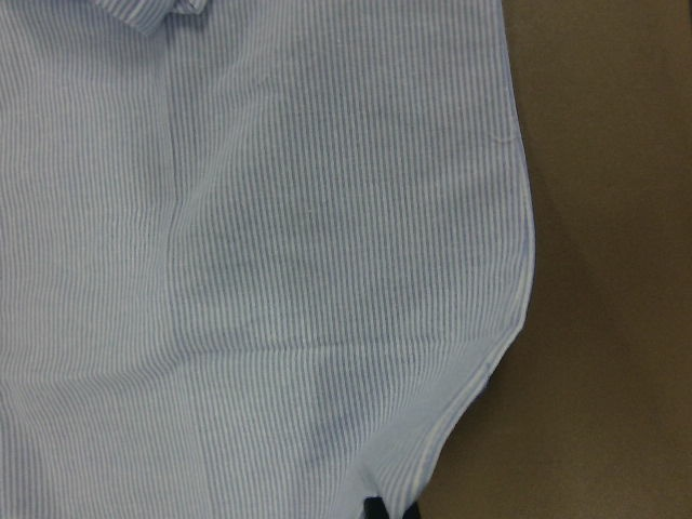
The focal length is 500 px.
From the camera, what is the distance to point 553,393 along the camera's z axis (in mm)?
201

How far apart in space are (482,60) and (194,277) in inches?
5.79

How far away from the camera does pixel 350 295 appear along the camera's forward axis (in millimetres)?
208

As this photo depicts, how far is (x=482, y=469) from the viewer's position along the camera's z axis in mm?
206

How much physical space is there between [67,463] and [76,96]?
16.9 centimetres

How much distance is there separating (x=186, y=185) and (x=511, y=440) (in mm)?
174

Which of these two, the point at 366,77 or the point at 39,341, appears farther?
the point at 39,341

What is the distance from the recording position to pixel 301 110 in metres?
0.208

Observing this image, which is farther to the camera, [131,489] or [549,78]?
[131,489]

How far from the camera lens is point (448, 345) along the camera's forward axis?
0.204 m

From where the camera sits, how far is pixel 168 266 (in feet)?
0.688

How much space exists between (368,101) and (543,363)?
0.420 ft

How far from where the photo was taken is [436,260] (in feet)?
0.669

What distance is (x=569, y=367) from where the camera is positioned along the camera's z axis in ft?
0.655

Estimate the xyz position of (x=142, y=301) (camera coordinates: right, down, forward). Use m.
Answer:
(-0.088, 0.019, 0.215)

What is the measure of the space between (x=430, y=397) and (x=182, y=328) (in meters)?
0.106

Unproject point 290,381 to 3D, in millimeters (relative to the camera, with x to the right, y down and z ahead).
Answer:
(-24, 51, 208)

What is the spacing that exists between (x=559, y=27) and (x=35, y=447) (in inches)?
11.59

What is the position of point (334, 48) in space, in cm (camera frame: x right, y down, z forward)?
(-0.5, -8.7, 20.6)

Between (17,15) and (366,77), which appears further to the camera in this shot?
(17,15)

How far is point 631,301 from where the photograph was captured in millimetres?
196
